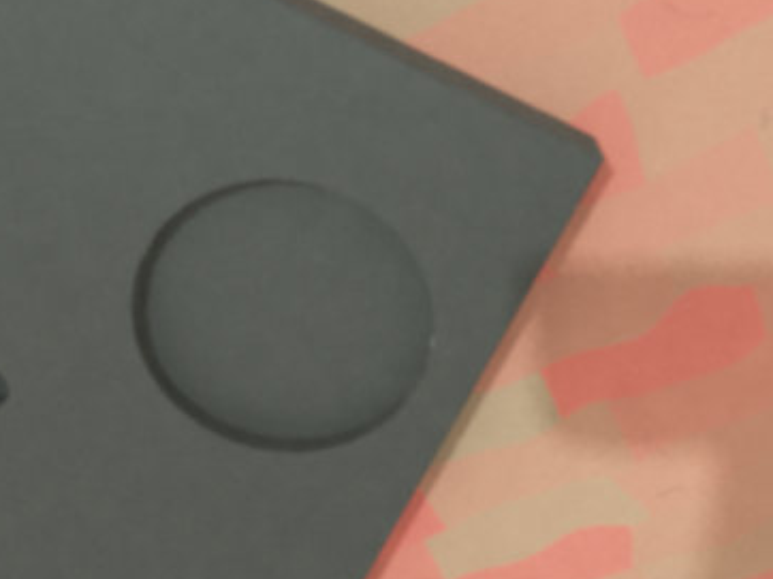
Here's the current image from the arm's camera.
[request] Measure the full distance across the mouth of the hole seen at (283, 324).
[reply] approximately 42 mm
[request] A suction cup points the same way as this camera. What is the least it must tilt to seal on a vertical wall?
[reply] approximately 66 degrees
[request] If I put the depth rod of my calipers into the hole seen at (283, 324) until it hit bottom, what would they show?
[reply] approximately 4 mm
